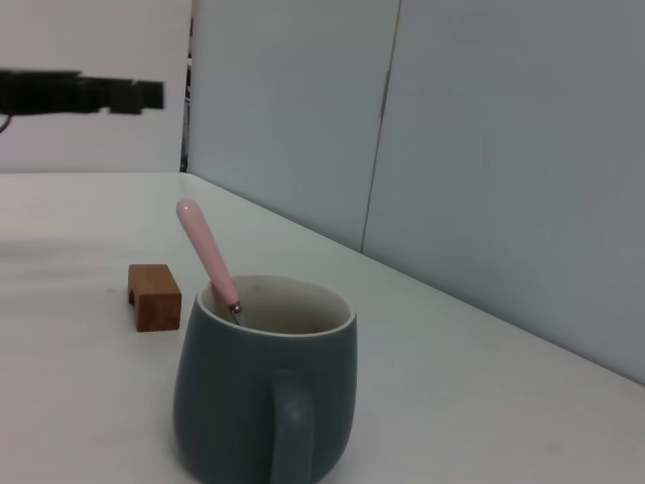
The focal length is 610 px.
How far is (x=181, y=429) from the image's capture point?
0.298 metres

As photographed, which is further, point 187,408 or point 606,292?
point 606,292

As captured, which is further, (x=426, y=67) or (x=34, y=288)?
(x=426, y=67)

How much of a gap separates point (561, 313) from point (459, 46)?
257mm

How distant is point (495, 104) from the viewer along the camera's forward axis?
54.5cm

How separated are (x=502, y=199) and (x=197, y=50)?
21.73 inches

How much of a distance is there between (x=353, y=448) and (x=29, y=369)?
0.199 metres

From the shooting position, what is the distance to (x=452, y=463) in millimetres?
343

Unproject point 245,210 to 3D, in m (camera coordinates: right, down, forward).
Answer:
(-0.110, -0.043, 0.799)

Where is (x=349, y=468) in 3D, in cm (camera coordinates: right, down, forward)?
(1.1, 11.9, 32.5)

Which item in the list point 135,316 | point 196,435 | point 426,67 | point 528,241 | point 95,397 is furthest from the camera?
point 426,67

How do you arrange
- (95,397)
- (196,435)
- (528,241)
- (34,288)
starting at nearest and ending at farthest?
(196,435) < (95,397) < (34,288) < (528,241)

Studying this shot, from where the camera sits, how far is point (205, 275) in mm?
559

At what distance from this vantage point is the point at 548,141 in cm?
51.1

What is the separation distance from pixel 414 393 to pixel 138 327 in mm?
198

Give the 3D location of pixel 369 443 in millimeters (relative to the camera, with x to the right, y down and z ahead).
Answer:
(23, 114, 348)

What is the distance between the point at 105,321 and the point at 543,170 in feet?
1.212

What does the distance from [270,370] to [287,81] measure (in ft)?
1.823

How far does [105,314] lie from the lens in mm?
456

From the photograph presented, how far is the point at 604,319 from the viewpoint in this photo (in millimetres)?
494

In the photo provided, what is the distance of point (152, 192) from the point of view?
0.816m

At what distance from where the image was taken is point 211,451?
0.283 m
